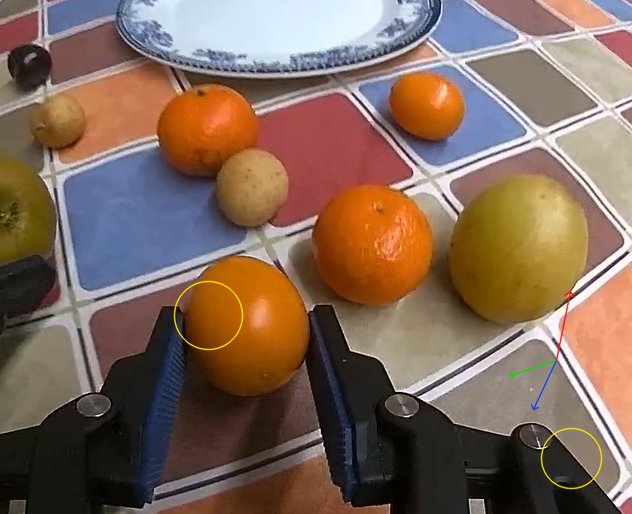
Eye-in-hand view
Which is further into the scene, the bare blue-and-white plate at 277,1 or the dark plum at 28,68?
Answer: The bare blue-and-white plate
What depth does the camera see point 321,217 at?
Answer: ~6 inches
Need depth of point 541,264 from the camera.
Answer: ~5 inches
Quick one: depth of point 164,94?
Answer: ~9 inches
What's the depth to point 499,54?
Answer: ~10 inches
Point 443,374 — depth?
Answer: ~6 inches
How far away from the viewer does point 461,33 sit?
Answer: ~11 inches
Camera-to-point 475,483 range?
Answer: ~3 inches
